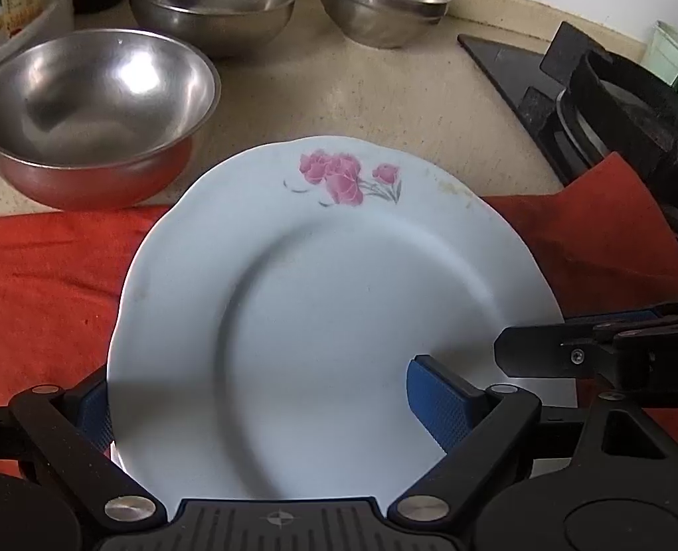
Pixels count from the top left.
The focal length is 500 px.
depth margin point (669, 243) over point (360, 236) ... 9cm
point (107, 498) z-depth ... 6cm
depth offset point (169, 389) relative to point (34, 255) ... -7cm
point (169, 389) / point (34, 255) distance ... 12cm
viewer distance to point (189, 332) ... 13cm
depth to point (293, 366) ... 14cm
